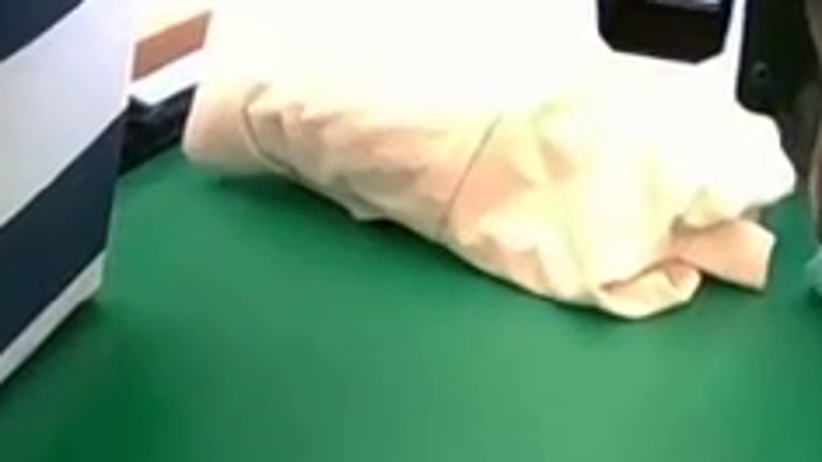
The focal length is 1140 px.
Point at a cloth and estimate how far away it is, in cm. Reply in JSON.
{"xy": [411, 85], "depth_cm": 53.9}
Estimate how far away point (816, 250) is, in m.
0.586
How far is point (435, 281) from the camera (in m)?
0.532
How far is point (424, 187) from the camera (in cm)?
53.5
